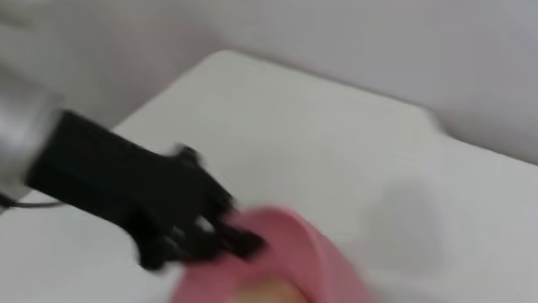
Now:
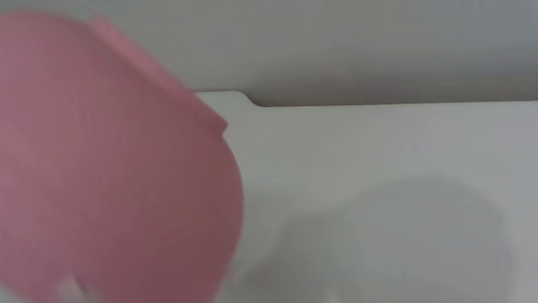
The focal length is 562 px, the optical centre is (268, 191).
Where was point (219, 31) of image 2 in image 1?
[441, 46]
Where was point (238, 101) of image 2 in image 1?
[427, 121]
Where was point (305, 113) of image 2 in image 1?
[511, 165]
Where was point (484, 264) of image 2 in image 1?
out of view
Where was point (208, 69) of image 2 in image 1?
[405, 77]
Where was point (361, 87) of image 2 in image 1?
out of view
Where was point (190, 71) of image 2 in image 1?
[383, 72]
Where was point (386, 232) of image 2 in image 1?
out of view
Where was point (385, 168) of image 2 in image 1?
out of view
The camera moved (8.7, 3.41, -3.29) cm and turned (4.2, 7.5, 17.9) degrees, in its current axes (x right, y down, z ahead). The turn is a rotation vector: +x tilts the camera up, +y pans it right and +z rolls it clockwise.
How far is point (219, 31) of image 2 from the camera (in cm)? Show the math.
Match in image 1: (441, 46)
Lens distortion: small
Without the rotation = (441, 46) rotated by (-4.2, -7.5, -17.9) degrees = (318, 59)
Parallax in x = 318 - 219 = 99 px
Pixels from centre = 318 - 268 = 50 px
Depth = (focal length * move right - pixels from centre * move ahead) / parallax = (562 * 8.7 - 50 * (-3.29)) / 99 = (4889.4 - (-164.5)) / 99 = 5053.9 / 99 = 51.0 cm
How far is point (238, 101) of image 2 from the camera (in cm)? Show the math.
Match in image 1: (427, 121)
Lens distortion: small
Without the rotation = (427, 121) rotated by (-4.2, -7.5, -17.9) degrees = (328, 130)
Parallax in x = 328 - 238 = 90 px
Pixels from centre = 328 - 268 = 60 px
Depth = (focal length * move right - pixels from centre * move ahead) / parallax = (562 * 8.7 - 60 * (-3.29)) / 90 = (4889.4 - (-197.4)) / 90 = 5086.8 / 90 = 56.5 cm
